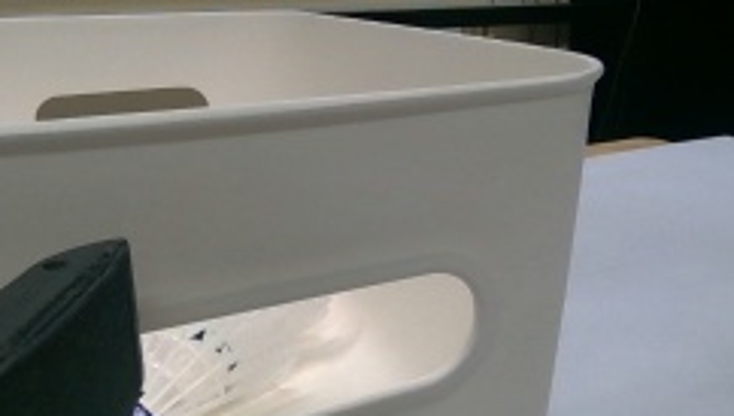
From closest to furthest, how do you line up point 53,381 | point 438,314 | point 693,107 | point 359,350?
point 53,381 < point 438,314 < point 359,350 < point 693,107

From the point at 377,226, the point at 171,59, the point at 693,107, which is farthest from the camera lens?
the point at 693,107

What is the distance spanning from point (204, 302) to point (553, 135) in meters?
0.081

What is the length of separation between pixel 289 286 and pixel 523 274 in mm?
58

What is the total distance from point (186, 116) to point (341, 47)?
200 mm

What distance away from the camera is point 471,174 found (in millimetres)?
133

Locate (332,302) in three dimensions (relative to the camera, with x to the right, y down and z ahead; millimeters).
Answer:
(-17, 47, 330)

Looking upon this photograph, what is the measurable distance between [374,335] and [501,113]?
0.586 ft

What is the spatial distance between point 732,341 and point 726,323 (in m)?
0.019

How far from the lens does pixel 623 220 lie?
1.552 ft

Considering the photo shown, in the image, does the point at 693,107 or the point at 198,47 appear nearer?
the point at 198,47

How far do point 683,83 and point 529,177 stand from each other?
1.484 metres

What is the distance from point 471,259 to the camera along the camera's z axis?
140 millimetres

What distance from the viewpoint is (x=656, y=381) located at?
286 millimetres

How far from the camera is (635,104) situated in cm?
150.2

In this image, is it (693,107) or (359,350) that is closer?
(359,350)

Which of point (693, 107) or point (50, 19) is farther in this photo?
point (693, 107)

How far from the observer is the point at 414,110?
12.1 centimetres

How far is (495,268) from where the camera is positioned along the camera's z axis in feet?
0.476

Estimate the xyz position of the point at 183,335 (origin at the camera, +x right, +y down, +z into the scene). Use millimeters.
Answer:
(-87, 61, 313)

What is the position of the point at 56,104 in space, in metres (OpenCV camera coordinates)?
(-0.152, -0.050, 0.323)

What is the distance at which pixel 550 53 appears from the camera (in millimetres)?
171

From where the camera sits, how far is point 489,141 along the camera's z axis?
0.435 ft
